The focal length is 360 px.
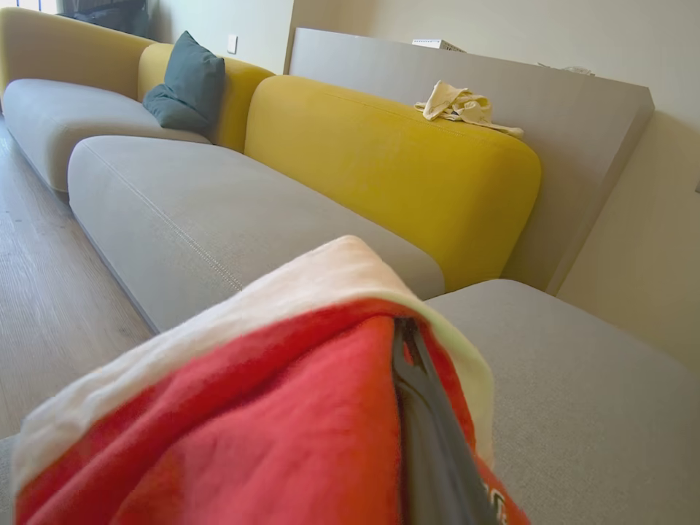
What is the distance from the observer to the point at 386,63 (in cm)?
125.8

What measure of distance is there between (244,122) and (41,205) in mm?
786

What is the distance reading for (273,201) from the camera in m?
0.888

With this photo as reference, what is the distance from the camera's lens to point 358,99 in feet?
3.493

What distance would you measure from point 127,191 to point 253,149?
2.127ft

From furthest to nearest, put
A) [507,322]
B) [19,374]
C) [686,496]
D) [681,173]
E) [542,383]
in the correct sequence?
[681,173] → [19,374] → [507,322] → [542,383] → [686,496]

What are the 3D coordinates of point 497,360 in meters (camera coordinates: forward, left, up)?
(0.487, -0.205, -0.137)

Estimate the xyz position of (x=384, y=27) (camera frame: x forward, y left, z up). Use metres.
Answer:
(1.625, -0.158, 1.078)

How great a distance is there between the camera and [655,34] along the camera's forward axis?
978mm

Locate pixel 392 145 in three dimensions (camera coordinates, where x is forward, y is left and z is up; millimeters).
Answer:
(963, -115, 315)

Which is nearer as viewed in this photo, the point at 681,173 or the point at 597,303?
the point at 681,173

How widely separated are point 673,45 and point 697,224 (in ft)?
1.768

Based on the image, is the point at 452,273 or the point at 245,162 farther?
the point at 245,162

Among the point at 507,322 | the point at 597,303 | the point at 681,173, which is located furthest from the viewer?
the point at 597,303

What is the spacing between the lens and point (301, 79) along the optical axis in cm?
127.8

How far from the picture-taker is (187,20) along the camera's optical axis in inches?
86.95

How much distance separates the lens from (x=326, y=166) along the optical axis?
1133 mm

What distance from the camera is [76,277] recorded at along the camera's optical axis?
1.054 meters

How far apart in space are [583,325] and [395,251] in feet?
1.318

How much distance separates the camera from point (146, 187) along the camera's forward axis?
0.829 m

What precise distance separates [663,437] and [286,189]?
35.92 inches

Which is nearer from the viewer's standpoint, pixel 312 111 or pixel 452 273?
pixel 452 273

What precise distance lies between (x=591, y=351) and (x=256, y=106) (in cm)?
133.9
